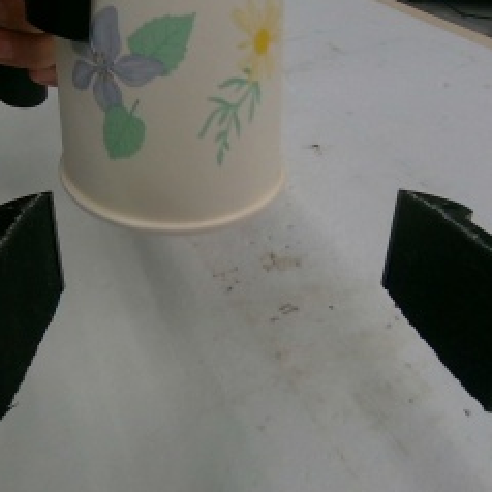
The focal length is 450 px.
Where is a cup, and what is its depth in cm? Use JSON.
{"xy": [170, 81], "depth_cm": 10.0}
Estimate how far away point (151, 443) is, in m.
0.18
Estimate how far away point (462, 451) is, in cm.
17.0
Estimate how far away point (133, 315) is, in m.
0.22
